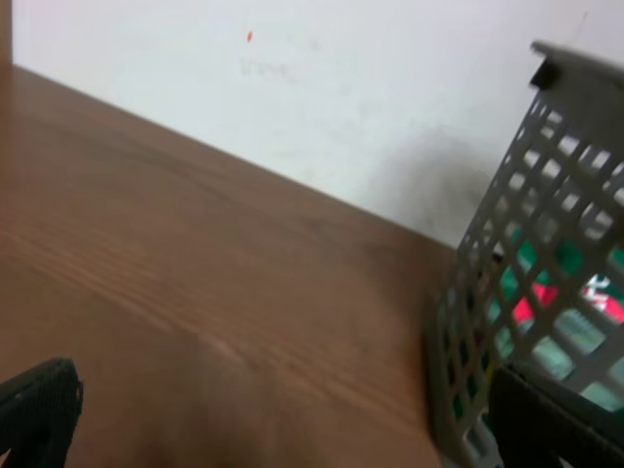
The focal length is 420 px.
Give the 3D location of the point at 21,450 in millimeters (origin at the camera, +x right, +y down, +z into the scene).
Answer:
(-57, 42, 78)

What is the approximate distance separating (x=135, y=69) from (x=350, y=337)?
49.4 cm

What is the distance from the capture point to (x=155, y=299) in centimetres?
35.4

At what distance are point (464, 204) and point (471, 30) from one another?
0.23m

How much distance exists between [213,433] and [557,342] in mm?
216

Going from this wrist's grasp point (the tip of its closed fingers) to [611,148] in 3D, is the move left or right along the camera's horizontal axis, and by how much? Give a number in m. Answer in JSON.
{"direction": "right", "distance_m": 0.162}

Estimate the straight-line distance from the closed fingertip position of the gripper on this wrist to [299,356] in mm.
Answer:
277

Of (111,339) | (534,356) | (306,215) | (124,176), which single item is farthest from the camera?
(306,215)

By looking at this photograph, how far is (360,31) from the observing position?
0.53 meters

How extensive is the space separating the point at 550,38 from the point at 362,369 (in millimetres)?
433

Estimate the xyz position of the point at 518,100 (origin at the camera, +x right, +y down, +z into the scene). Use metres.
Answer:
(0.254, -0.165, 0.537)

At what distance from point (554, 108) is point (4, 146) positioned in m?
0.54

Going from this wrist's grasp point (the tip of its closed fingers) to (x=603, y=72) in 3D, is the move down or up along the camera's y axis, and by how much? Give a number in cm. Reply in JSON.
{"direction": "up", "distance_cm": 12.3}

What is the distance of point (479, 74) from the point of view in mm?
531

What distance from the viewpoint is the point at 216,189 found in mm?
541

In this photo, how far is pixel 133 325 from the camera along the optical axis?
1.065ft

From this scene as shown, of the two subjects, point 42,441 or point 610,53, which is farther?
point 610,53

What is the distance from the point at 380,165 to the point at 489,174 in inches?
5.72

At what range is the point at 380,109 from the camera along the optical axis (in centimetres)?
57.1

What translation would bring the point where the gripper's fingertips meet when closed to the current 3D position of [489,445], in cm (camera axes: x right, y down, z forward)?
(12.0, 10.1, 17.9)

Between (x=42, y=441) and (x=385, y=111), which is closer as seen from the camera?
(x=42, y=441)

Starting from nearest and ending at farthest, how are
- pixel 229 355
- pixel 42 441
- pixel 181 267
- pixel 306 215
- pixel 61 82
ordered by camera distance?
pixel 42 441
pixel 229 355
pixel 181 267
pixel 306 215
pixel 61 82

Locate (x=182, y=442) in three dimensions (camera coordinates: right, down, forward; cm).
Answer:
(-8.4, 13.5, 26.7)

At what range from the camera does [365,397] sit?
0.35 metres

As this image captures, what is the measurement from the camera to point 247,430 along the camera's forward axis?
0.29 metres

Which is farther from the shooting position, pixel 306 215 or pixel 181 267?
pixel 306 215

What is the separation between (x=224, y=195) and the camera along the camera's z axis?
532mm
